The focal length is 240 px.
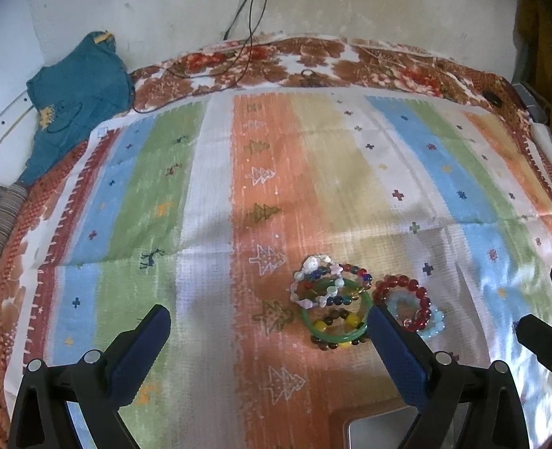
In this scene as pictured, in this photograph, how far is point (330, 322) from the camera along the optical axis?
22.5cm

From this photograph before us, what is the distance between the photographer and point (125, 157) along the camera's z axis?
0.406m

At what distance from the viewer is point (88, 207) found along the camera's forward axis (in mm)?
337

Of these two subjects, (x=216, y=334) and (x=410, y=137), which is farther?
(x=410, y=137)

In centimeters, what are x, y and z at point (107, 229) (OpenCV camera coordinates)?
(-25.4, 0.4, 30.1)

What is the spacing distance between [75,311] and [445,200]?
0.562m

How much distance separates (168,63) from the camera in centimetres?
63.4

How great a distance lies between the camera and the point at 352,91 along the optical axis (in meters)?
0.526

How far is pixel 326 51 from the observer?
614 millimetres

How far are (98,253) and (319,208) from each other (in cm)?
31.7

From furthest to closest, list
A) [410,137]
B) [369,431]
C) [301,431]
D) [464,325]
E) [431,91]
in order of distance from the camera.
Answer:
[431,91]
[410,137]
[464,325]
[301,431]
[369,431]

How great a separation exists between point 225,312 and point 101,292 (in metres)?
0.174

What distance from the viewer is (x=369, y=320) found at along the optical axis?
0.349 ft

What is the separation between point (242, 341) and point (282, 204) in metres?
0.175

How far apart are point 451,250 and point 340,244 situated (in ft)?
0.522

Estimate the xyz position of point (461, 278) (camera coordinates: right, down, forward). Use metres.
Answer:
(0.237, 0.064, 0.235)

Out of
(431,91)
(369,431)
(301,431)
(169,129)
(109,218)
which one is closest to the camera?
(369,431)

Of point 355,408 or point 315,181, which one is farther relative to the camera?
point 315,181

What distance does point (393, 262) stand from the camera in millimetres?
256

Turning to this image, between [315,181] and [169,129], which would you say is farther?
[169,129]

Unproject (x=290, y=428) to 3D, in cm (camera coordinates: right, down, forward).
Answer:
(1.5, 18.3, 16.0)

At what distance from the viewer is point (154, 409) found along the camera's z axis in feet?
0.539

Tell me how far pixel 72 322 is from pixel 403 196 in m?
0.492
